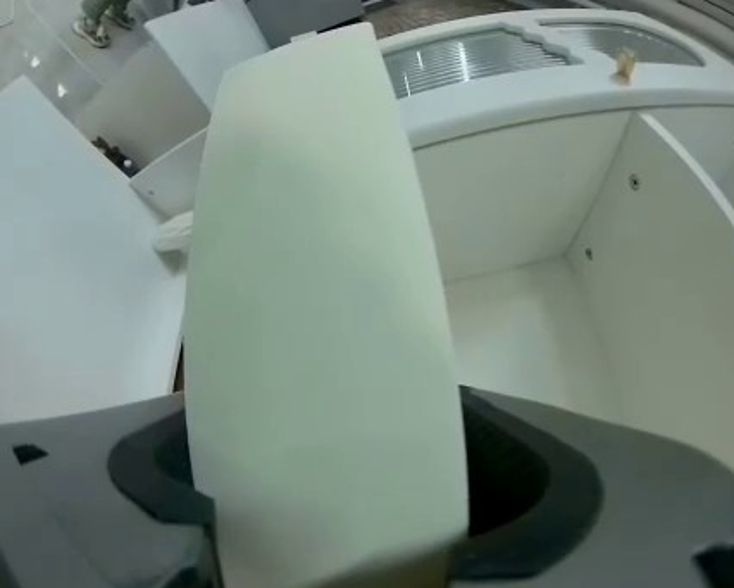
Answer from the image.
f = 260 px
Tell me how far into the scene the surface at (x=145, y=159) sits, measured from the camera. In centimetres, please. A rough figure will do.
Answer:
~98 centimeters
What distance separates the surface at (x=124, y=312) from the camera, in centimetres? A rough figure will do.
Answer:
~45 centimeters
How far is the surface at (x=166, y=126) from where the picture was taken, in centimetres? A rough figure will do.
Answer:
~86 centimeters
